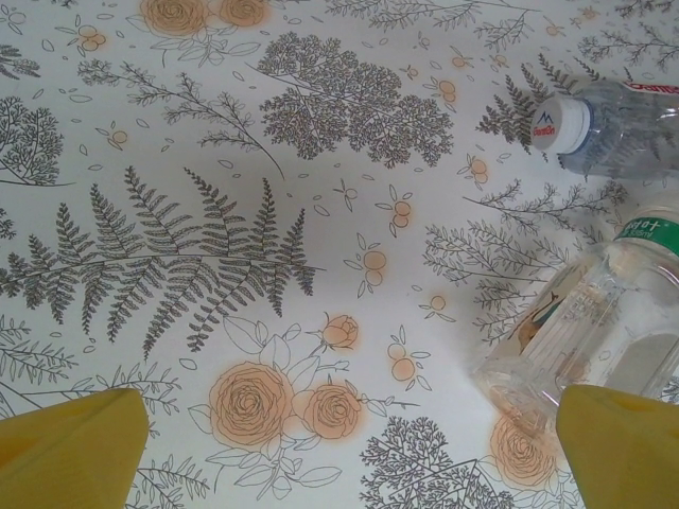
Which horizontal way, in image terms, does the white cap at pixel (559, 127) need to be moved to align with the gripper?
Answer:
left
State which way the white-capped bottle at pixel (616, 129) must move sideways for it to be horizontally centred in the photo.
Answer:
left
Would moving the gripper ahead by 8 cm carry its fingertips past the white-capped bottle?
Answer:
no
